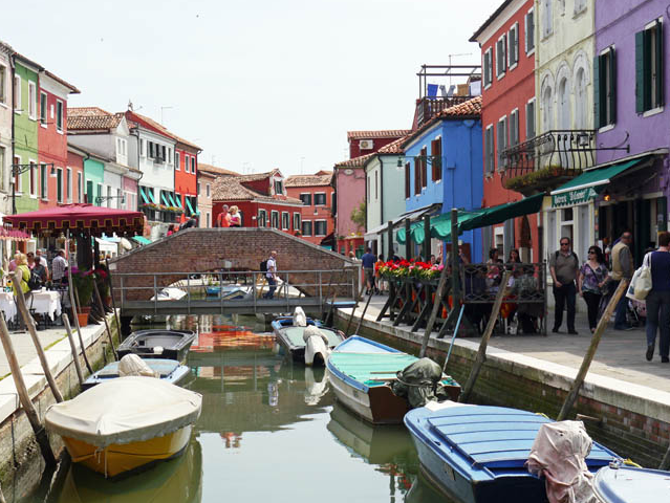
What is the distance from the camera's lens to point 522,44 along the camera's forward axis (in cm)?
2377

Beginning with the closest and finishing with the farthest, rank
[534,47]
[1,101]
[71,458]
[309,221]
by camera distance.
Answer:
1. [71,458]
2. [534,47]
3. [1,101]
4. [309,221]

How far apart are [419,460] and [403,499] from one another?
0.50 m

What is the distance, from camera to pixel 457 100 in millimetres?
35826

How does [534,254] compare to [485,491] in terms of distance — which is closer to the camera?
[485,491]

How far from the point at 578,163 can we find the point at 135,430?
12268mm

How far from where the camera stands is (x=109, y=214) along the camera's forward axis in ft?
62.7

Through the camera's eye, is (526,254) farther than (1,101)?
No

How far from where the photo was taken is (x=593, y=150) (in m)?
17.9

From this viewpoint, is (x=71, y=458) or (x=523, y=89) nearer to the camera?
(x=71, y=458)

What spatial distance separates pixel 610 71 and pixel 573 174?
6.80ft

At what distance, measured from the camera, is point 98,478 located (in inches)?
364

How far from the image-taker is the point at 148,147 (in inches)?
2024

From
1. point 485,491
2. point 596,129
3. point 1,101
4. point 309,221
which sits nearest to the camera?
point 485,491

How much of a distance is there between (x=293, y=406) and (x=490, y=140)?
14583mm

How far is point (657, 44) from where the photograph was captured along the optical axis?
1560cm

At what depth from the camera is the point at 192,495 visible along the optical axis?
9.25 m

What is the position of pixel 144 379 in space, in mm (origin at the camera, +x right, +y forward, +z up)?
(-1988, 10003, -1338)

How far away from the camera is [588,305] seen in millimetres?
15345

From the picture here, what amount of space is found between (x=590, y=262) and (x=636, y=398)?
7042mm

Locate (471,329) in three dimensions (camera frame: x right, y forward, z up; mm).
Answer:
(2094, 14860, -1201)

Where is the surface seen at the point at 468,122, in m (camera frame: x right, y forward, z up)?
(3.98, 28.99, 3.87)

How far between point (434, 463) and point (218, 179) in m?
66.9
